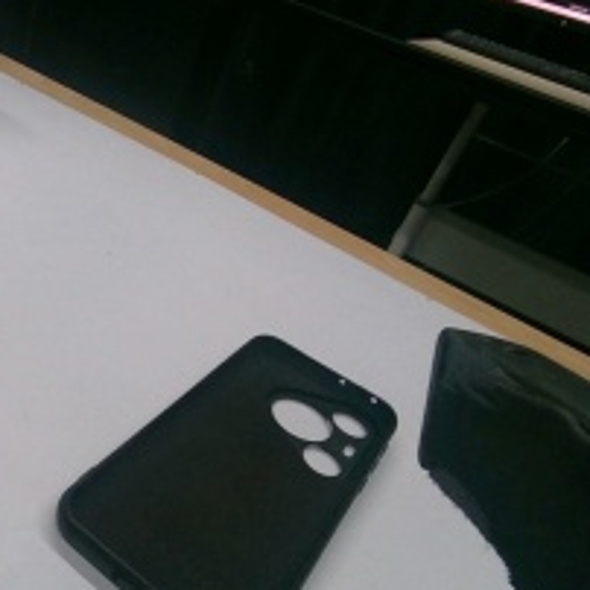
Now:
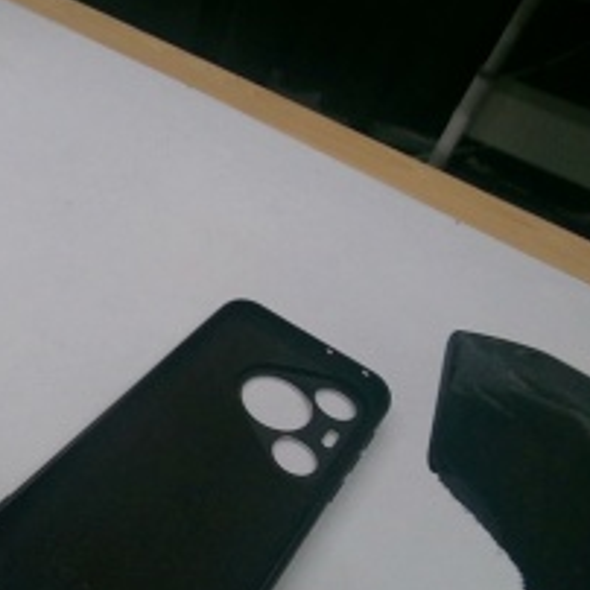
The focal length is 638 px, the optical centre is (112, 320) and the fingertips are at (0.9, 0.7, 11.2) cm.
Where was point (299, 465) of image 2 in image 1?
[326, 469]
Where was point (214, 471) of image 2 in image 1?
[258, 466]
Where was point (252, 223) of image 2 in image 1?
[263, 280]
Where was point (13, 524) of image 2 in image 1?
[98, 490]
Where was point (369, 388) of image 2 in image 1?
[377, 413]
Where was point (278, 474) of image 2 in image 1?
[310, 474]
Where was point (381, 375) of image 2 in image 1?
[387, 401]
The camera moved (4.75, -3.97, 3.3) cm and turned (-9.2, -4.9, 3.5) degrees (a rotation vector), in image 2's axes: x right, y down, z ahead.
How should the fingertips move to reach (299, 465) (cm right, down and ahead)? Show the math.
Match in image 1: (326, 469)
Lens distortion: small
With the camera's turn undone = (326, 469) rotated by (9.2, 4.9, -3.5) degrees = (389, 352)
Parallax in y = 352 - 465 = -113 px
Pixels from centre = 352 - 320 = 32 px
Depth = (focal length · move down - pixels from centre · move ahead) / parallax = (638 · (-3.97) - 32 · 3.3) / (-113) = (-2532.86 - 105.6) / (-113) = -2638.46 / (-113) = 23.3 cm
Right of the camera = (x - centre x) · depth / focal length = (299 - 112) · 23.3 / 638 = 6.8 cm
Down from the camera = (y - centre y) · depth / focal length = (465 - 320) · 23.3 / 638 = 5.3 cm
From the fingertips = (right, down, depth) - fingertips = (6.8, 5.3, 23.3) - (0.9, 0.7, 11.2) = (5.9, 4.6, 12.1) cm
Between the fingers? no
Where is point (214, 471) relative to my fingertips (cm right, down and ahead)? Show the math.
Match in image 1: (258, 466)
Lens distortion: small
With the camera's turn undone = (258, 466) rotated by (9.2, 4.9, -3.5) degrees = (318, 353)
Parallax in y = 353 - 471 = -118 px
Pixels from centre = 353 - 320 = 33 px
Depth = (focal length · move down - pixels from centre · move ahead) / parallax = (638 · (-3.97) - 33 · 3.3) / (-118) = (-2532.86 - 108.9) / (-118) = -2641.76 / (-118) = 22.4 cm
Right of the camera = (x - centre x) · depth / focal length = (214 - 112) · 22.4 / 638 = 3.6 cm
Down from the camera = (y - centre y) · depth / focal length = (471 - 320) · 22.4 / 638 = 5.3 cm
From the fingertips = (right, down, depth) - fingertips = (3.6, 5.3, 22.4) - (0.9, 0.7, 11.2) = (2.7, 4.6, 11.2) cm
Between the fingers? no
